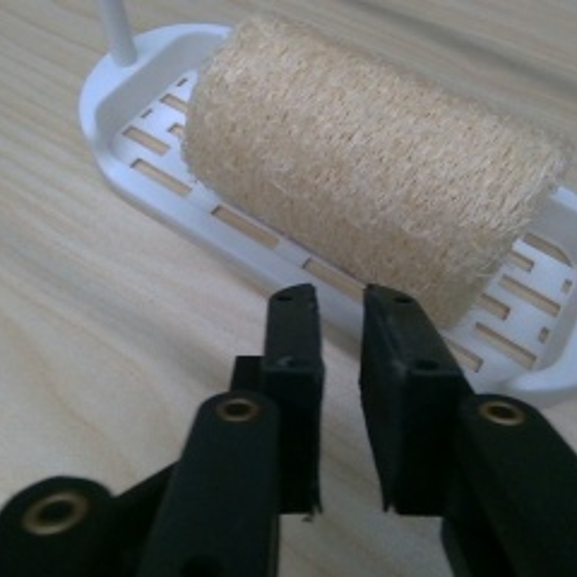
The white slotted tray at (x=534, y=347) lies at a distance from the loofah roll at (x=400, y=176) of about 6.5 centimeters.
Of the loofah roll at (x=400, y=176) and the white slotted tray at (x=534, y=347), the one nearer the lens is the loofah roll.
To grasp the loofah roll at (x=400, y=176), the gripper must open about 4.3 centimeters.
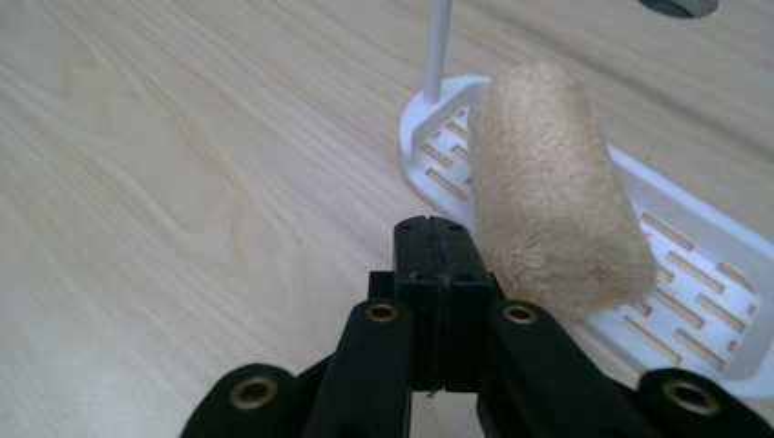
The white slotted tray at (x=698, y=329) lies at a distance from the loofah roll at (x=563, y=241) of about 7.3 centimeters.
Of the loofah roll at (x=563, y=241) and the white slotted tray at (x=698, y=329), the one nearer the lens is the loofah roll.
